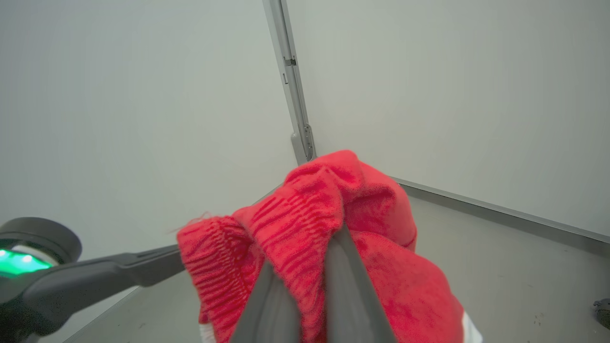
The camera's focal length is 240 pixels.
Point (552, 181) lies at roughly 53.3 centimetres from the camera.
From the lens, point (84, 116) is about 47.7 centimetres away.
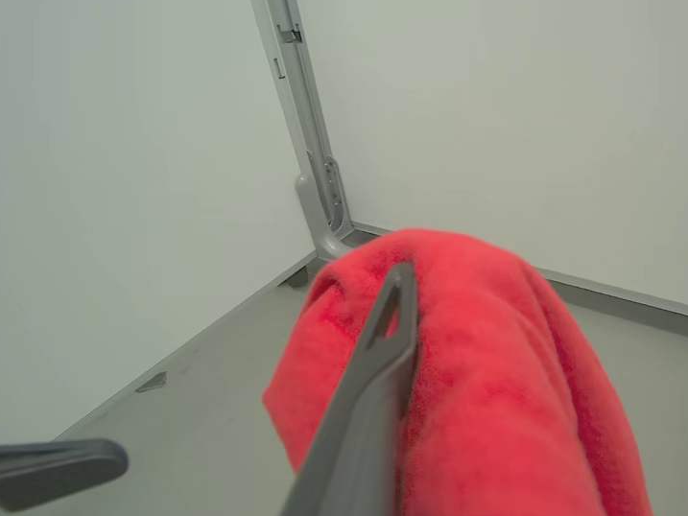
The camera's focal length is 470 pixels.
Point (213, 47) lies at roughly 75.4 centimetres from the camera.
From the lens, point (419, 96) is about 80.0 centimetres away.
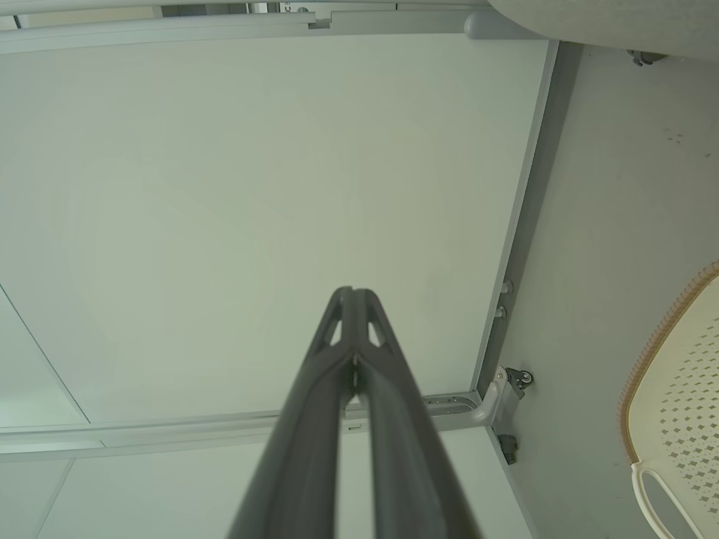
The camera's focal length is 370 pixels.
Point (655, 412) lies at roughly 45.1 centimetres from the camera.
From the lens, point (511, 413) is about 104.8 centimetres away.
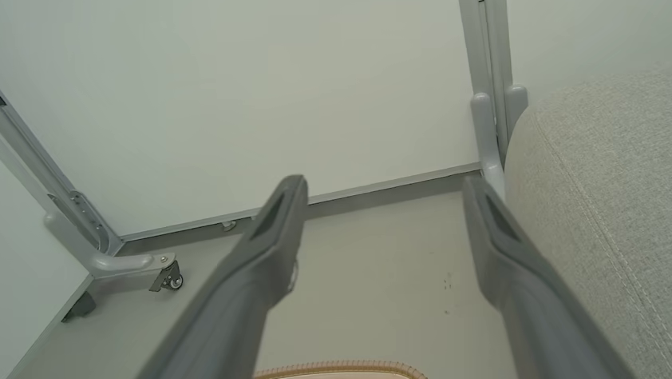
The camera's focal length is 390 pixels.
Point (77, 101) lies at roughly 85.0 centimetres from the camera.
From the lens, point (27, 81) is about 83.4 centimetres away.
